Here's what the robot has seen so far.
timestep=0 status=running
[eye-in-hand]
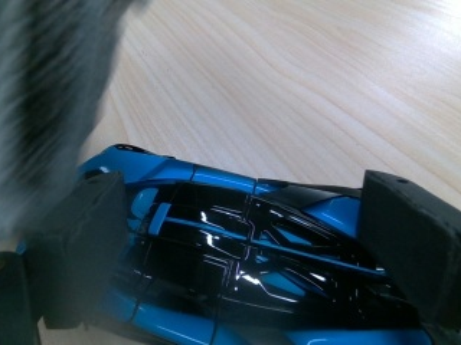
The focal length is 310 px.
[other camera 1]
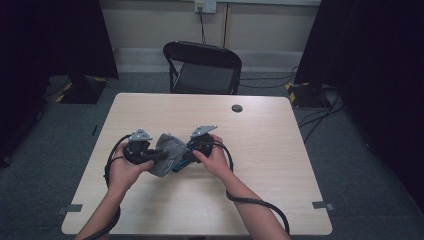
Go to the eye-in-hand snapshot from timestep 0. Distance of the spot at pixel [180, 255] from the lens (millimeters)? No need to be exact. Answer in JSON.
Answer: {"estimate_mm": 92}
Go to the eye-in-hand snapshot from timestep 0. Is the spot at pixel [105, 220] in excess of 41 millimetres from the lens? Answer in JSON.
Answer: {"estimate": true}
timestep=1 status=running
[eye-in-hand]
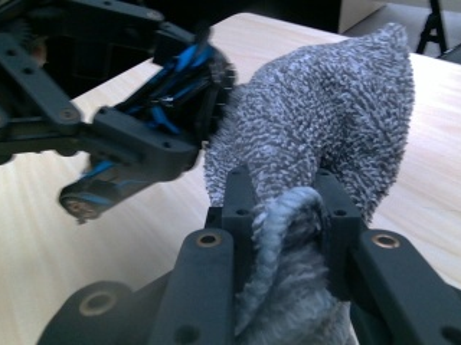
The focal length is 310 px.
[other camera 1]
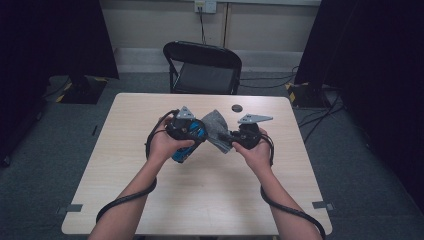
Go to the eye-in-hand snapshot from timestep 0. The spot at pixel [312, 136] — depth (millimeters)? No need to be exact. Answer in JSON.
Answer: {"estimate_mm": 161}
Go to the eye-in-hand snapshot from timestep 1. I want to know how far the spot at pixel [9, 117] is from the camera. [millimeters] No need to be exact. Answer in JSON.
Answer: {"estimate_mm": 112}
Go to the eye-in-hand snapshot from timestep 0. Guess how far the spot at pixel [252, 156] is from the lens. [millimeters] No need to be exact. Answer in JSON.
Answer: {"estimate_mm": 155}
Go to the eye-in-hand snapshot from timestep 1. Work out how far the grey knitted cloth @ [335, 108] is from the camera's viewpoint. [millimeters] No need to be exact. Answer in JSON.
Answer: {"estimate_mm": 105}
